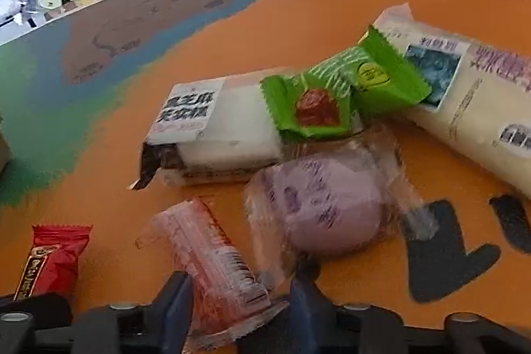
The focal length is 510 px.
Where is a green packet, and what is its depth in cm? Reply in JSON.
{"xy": [368, 79], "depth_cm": 18.5}
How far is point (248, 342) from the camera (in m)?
0.16
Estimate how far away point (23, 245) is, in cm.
24.8
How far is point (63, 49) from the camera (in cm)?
44.2
